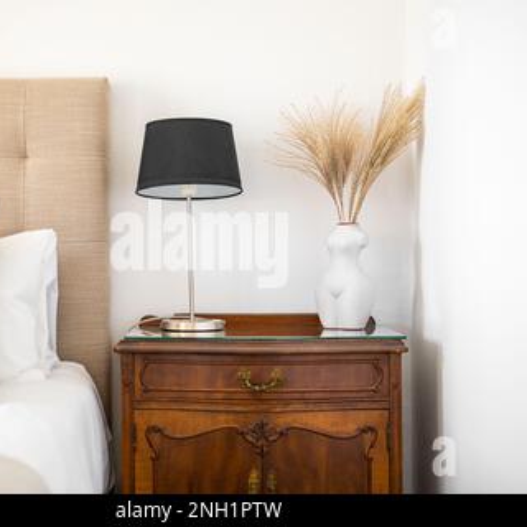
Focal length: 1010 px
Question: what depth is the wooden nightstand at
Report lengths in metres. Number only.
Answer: 1.96

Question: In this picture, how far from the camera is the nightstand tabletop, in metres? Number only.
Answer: 2.20

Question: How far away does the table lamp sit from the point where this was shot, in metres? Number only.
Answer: 2.02

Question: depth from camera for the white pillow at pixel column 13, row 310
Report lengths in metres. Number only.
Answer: 2.02

